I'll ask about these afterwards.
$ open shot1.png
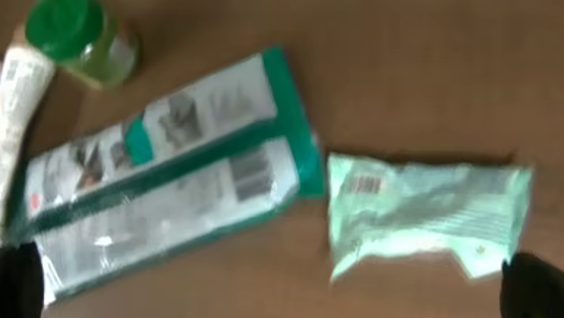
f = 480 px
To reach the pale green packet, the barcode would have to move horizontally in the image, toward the right.
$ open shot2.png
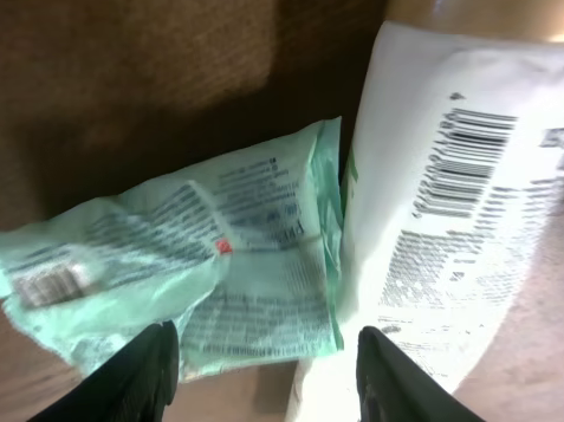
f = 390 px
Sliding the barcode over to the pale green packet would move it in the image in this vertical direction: down.
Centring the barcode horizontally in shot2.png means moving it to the left.
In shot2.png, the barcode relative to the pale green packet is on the right.
